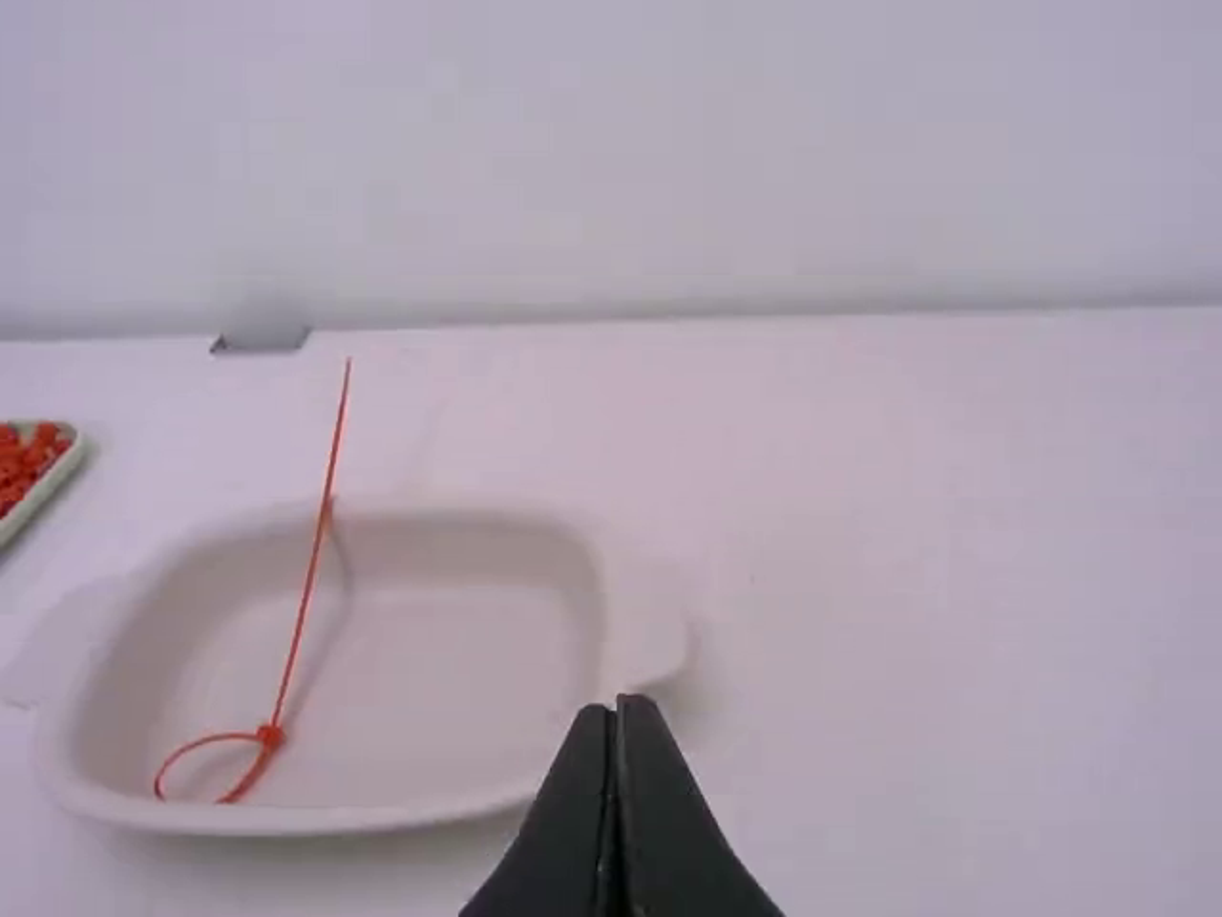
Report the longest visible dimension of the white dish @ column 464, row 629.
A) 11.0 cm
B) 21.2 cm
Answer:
B
